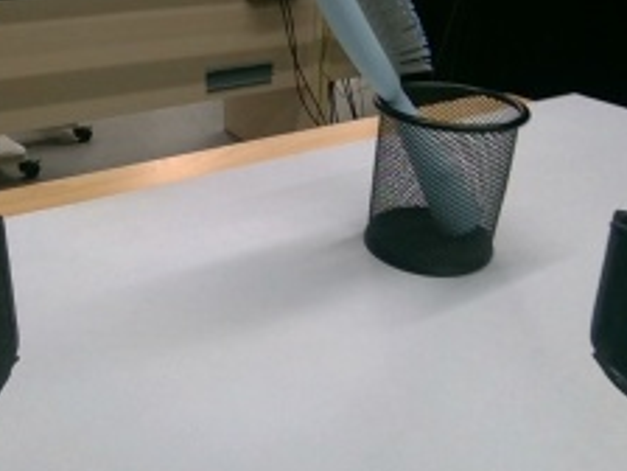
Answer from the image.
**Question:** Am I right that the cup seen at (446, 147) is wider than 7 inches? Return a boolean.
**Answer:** false

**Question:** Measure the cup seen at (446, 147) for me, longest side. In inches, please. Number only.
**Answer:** 4.8

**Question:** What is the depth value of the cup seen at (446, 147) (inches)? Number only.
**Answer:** 13.2

